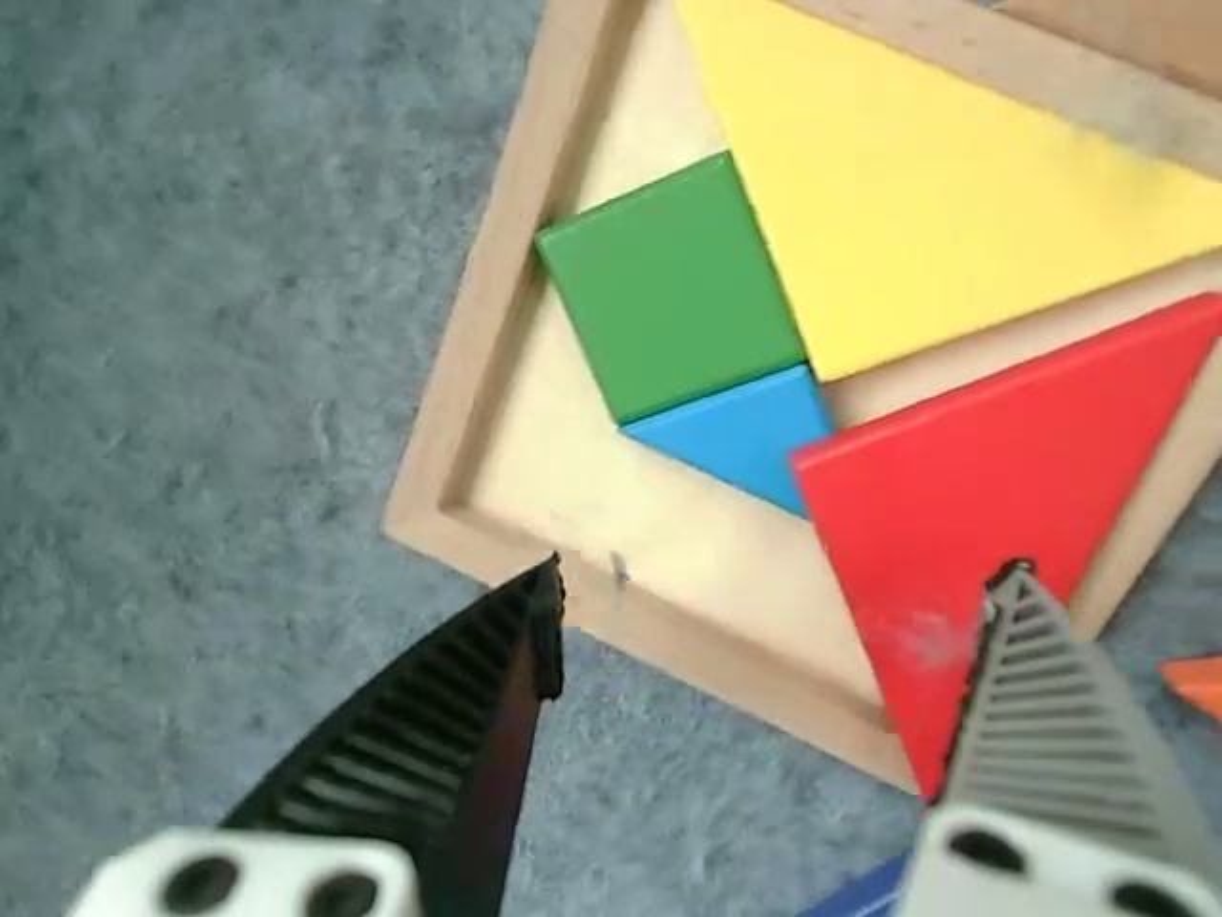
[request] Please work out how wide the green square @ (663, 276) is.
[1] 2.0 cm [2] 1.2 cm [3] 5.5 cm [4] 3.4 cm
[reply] [4] 3.4 cm
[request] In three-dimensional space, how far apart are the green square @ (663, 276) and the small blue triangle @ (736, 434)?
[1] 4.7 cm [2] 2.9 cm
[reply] [2] 2.9 cm
